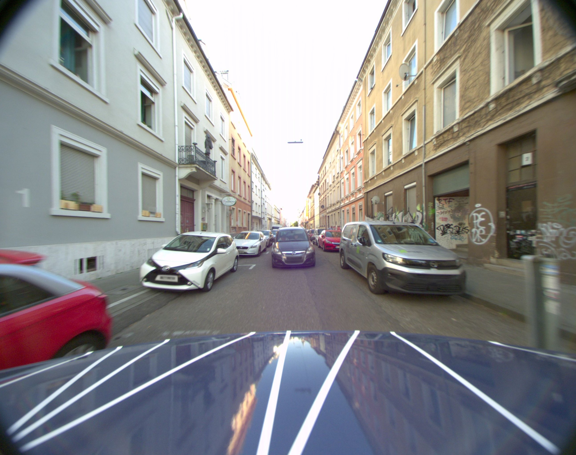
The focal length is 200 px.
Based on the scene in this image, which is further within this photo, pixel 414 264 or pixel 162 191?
pixel 162 191

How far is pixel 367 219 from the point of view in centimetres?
1691

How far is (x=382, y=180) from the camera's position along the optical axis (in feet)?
46.1

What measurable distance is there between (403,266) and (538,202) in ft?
14.3

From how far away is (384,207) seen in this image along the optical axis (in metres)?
13.7

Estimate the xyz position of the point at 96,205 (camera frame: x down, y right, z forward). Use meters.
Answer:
(-0.71, -5.67, 5.96)

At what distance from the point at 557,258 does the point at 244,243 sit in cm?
1101

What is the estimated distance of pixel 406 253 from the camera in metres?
4.57

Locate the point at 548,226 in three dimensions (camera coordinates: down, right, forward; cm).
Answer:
(-7, 632, 493)

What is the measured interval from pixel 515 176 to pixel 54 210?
1269cm

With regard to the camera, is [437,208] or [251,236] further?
[251,236]

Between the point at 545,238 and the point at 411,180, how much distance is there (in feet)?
20.6

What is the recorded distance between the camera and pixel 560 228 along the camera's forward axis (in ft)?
15.3

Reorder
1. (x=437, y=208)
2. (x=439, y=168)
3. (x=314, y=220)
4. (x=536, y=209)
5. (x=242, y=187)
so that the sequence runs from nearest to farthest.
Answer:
1. (x=536, y=209)
2. (x=439, y=168)
3. (x=437, y=208)
4. (x=242, y=187)
5. (x=314, y=220)

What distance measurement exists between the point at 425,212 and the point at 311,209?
5965 centimetres

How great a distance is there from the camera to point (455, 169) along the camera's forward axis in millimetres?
7741

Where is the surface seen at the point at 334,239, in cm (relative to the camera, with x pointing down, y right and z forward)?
(67, 301, 1339)

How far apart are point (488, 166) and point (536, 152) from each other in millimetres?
1044

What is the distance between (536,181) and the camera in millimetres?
5350

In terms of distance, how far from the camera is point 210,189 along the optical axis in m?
13.8

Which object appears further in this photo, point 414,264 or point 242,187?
point 242,187

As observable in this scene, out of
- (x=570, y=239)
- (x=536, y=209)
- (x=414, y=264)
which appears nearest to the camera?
(x=414, y=264)

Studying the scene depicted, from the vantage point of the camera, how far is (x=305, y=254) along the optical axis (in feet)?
24.9
